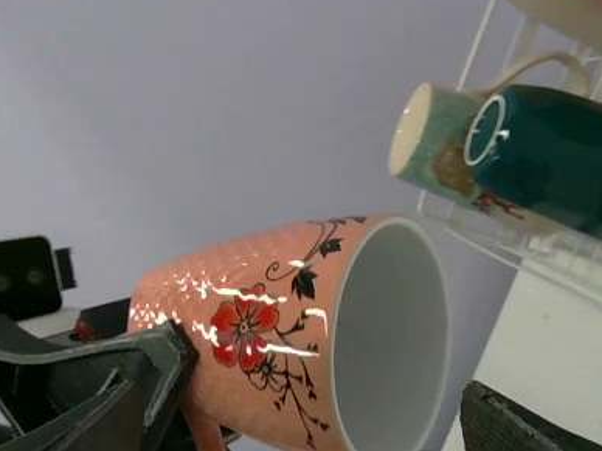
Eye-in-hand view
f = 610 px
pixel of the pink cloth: no pink cloth in view
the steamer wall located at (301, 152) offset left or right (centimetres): no steamer wall in this image
